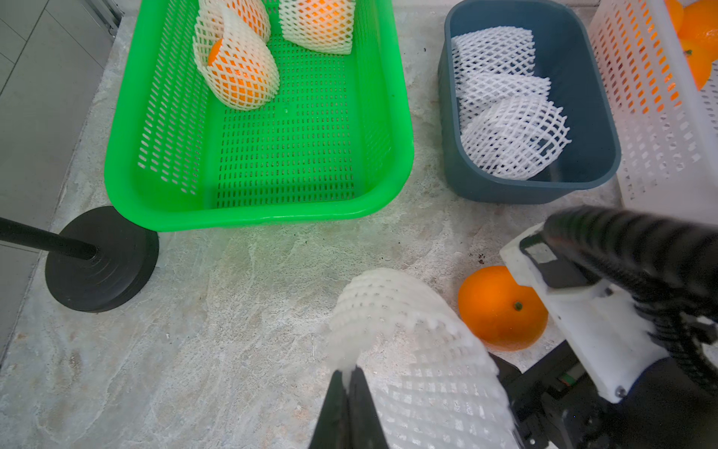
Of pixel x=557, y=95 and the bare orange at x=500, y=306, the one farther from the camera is pixel x=557, y=95.
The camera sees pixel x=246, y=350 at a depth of 0.258 meters.
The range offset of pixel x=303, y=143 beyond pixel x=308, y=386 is 0.076 meters.
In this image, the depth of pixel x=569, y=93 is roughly 0.299 meters.
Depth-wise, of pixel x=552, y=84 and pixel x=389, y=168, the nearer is pixel x=389, y=168.
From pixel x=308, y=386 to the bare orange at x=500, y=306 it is 0.196 meters.
